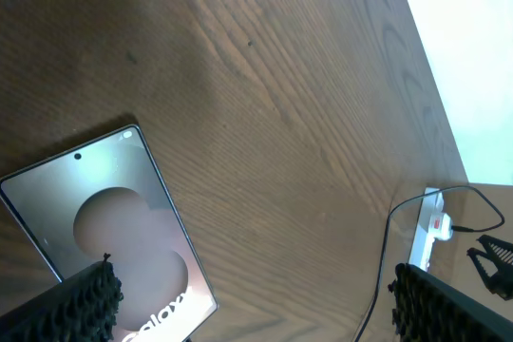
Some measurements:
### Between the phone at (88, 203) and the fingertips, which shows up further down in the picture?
The fingertips are further down in the picture.

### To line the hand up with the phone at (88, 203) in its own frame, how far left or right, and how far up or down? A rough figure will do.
Move the gripper 98 mm to the left and 21 mm down.

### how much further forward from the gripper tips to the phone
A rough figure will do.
Approx. 77 mm.

